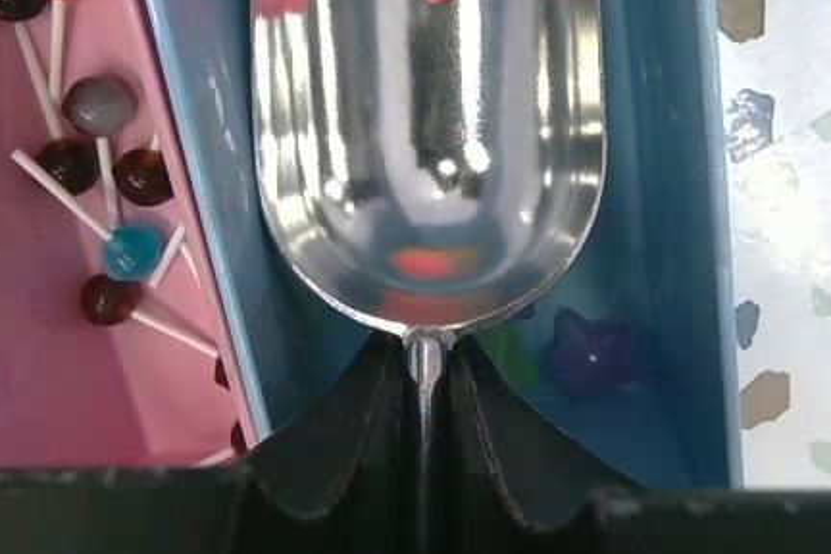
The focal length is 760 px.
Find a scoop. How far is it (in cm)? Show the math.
Location: (429, 137)
Endpoints: (255, 91), (601, 86)
Apparent size = √((601 − 255)² + (91 − 86)²) = 346 px
True size ≈ 5.9 cm
Distance from the camera = focal length × true size ÷ apparent size = 760 × 5.9 ÷ 346 = 13.0 cm
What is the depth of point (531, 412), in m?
0.101
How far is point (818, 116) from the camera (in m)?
0.161
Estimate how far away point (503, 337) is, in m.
0.174
